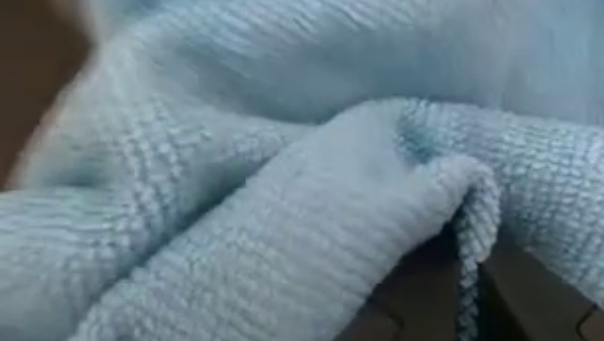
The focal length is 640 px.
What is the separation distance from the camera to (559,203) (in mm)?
90

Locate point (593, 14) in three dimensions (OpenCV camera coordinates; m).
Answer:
(0.055, -0.029, 0.113)

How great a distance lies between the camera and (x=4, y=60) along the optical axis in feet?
0.732

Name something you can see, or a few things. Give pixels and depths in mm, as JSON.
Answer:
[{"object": "blue towel", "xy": [363, 74], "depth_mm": 106}]

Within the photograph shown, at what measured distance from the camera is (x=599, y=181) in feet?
0.293

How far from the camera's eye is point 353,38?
0.103 metres

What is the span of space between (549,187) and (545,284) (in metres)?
0.019

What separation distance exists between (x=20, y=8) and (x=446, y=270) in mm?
190

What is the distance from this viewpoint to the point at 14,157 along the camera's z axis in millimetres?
221

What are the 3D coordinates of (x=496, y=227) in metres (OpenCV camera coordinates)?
(0.028, 0.008, 0.091)

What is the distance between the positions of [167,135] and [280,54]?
0.86 inches

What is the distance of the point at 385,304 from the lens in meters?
0.074

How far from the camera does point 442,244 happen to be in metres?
0.092

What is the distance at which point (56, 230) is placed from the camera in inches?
3.99
